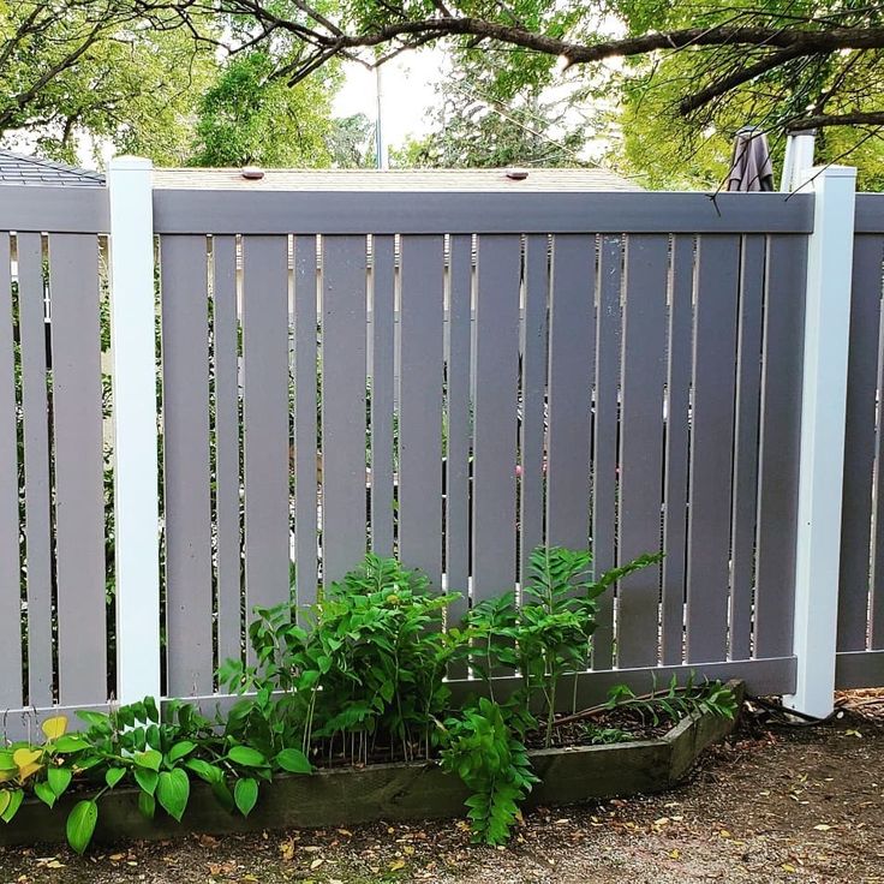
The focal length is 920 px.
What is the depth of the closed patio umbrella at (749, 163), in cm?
392.6
